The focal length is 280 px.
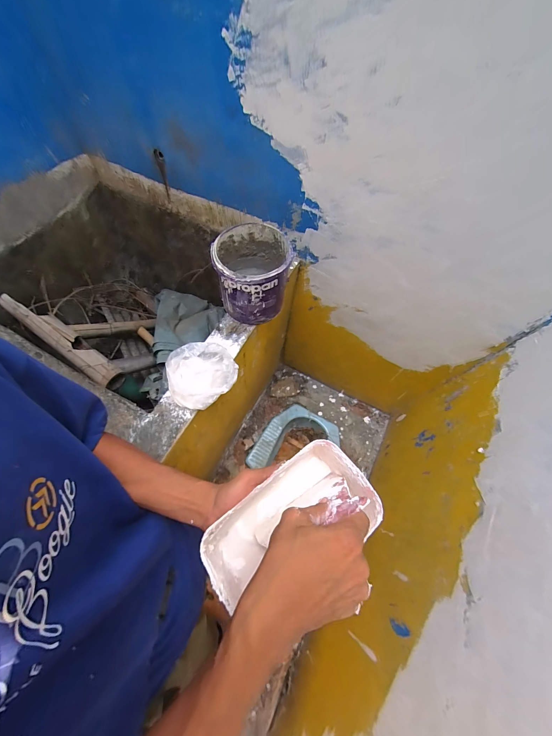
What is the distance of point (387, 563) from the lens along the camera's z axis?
82.4cm

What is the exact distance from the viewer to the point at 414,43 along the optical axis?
42.5 cm

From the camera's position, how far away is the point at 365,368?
1.206 metres

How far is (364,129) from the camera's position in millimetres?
536

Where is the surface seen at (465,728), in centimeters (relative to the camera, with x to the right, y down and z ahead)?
(27.0, 51.9, 44.2)

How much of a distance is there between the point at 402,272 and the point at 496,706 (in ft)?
2.620

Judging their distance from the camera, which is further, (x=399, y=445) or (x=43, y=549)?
(x=399, y=445)

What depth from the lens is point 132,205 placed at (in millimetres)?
1075

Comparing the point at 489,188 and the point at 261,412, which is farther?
the point at 261,412

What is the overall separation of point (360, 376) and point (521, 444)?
2.368 ft

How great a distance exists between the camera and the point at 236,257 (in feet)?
2.465

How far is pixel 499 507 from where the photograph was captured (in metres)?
0.564

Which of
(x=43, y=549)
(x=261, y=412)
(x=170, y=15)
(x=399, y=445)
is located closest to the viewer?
(x=43, y=549)

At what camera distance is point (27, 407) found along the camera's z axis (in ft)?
0.742

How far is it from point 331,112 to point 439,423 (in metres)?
0.909

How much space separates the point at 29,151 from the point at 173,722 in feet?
4.325

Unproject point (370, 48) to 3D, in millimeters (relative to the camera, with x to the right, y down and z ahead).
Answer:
(151, -522, 446)

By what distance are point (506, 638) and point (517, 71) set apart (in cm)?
83.4

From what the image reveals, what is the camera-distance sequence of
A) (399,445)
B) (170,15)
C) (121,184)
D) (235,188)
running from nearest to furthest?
1. (170,15)
2. (235,188)
3. (121,184)
4. (399,445)

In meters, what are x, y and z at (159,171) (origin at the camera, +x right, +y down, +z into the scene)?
(-0.380, -0.639, 0.862)

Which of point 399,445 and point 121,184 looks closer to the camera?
point 121,184

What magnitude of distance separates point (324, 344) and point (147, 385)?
742 mm

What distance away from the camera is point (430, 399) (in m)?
1.083
